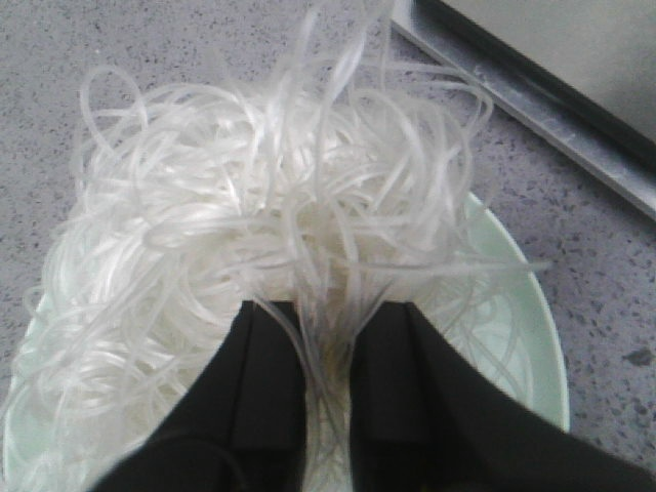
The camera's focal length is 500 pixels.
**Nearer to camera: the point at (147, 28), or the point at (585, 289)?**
point at (585, 289)

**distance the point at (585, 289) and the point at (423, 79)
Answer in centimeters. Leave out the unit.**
10.0

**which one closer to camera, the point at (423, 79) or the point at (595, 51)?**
point at (595, 51)

